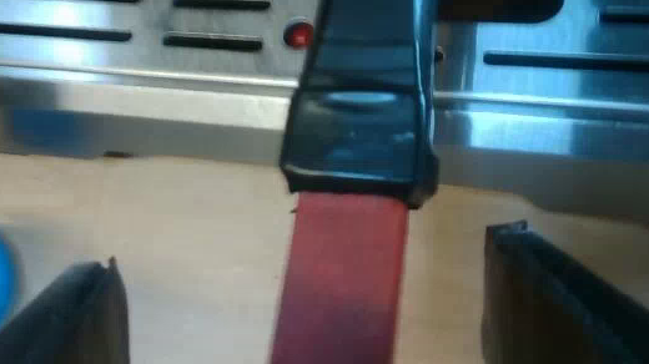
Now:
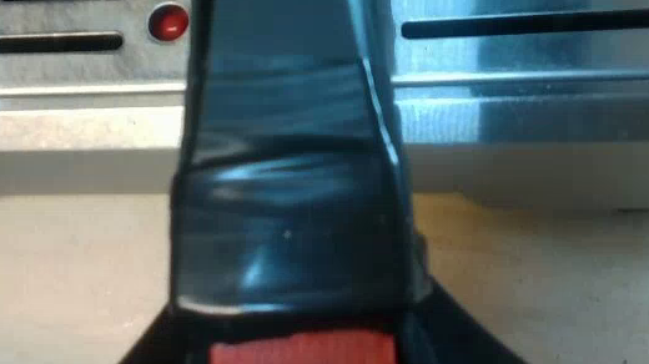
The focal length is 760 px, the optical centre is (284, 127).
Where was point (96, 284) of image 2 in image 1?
[213, 236]
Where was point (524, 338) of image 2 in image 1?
hidden
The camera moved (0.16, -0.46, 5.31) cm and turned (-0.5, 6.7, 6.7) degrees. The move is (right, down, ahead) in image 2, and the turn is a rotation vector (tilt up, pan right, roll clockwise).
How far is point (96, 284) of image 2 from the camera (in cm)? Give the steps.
Match in image 1: (213, 236)
Lens distortion: small
Without the rotation = (213, 236) rotated by (0.5, -6.7, -6.7) degrees = (135, 244)
Shift in y = 244 − 284 = -40 px
Pixels from centre = 244 − 127 = 117 px
Depth = (focal length × move down − pixels from centre × move ahead) ÷ shift = (760 × (-0.46) − 117 × 5.31) ÷ (-40) = (-349.6 − 621.27) ÷ (-40) = -970.87 ÷ (-40) = 24.3 cm
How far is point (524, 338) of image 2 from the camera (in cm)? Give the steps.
Match in image 1: hidden, so can't triangulate
Estimated depth ≈ 21.7 cm
